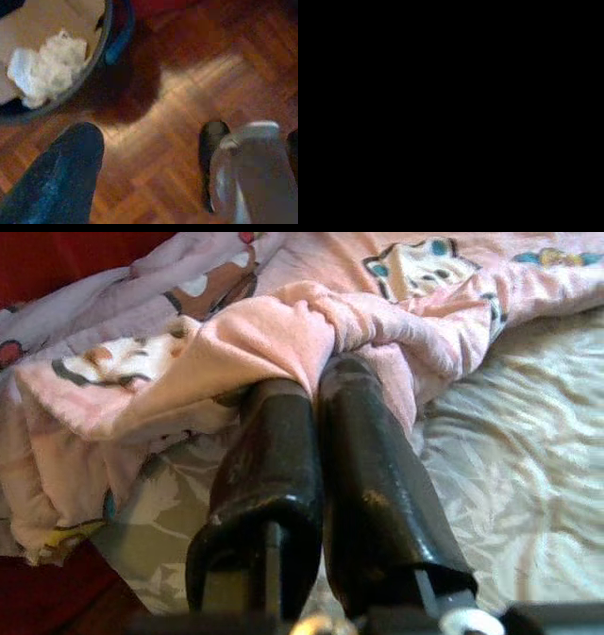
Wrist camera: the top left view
When the black bin at 108,15 and the spot at pixel 292,10 are compared by distance to the camera, the closer is the black bin at 108,15.
The spot at pixel 251,69 appears at a camera distance of 23.7 inches.
From where the picture was taken, the spot at pixel 265,44 is about 23.6 inches away.
The spot at pixel 246,70 appears at a camera distance of 23.7 inches.
Comparing the spot at pixel 49,8 with the spot at pixel 210,13, the object at greater depth is the spot at pixel 210,13.
The distance between the lens and the spot at pixel 151,217 is 24.2 inches.
